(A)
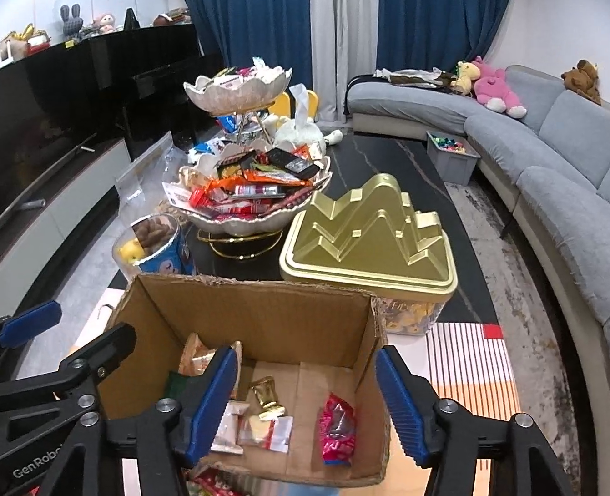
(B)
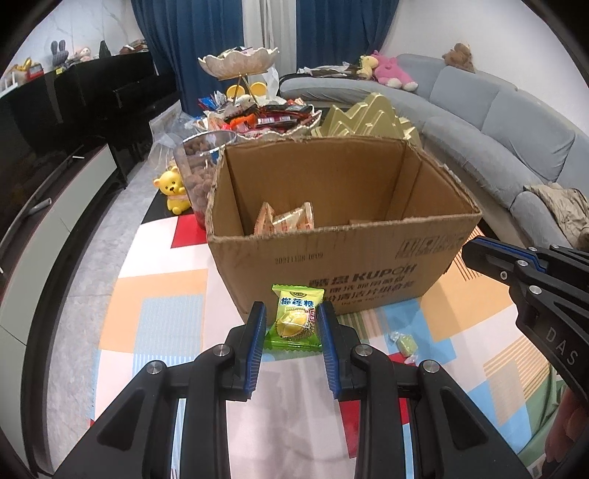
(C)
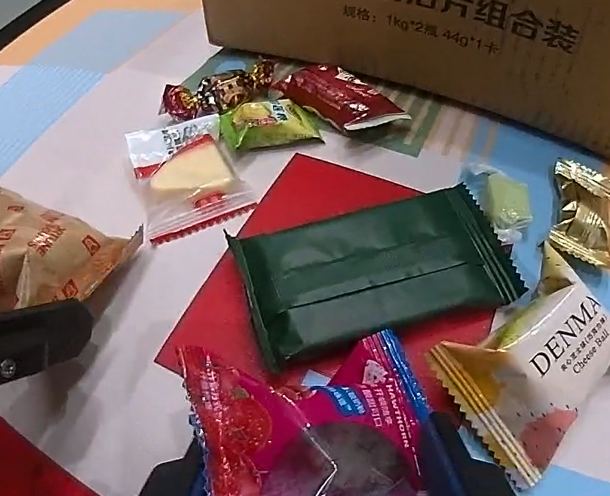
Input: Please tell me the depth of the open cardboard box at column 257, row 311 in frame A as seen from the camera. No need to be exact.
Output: 25 centimeters
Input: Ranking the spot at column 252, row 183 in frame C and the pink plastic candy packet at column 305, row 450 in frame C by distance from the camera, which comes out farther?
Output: The spot at column 252, row 183 in frame C
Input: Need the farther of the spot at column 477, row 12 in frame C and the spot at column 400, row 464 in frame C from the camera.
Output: The spot at column 477, row 12 in frame C
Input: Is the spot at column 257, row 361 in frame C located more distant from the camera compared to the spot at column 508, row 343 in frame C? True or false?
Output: True
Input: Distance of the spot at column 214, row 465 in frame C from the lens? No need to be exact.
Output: 9 centimeters
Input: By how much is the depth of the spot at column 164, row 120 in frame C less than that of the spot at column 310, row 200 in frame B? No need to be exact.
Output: 8 centimeters
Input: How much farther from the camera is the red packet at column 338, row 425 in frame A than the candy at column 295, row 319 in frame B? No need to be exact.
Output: 11 centimeters
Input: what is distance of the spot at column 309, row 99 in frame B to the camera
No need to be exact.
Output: 149 centimeters
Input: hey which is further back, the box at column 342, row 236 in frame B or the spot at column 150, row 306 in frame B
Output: The spot at column 150, row 306 in frame B
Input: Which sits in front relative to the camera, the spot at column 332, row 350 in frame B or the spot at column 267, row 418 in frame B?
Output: The spot at column 332, row 350 in frame B
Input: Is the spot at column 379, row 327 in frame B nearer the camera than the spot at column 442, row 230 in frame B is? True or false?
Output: False
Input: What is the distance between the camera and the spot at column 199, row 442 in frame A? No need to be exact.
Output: 7 centimeters
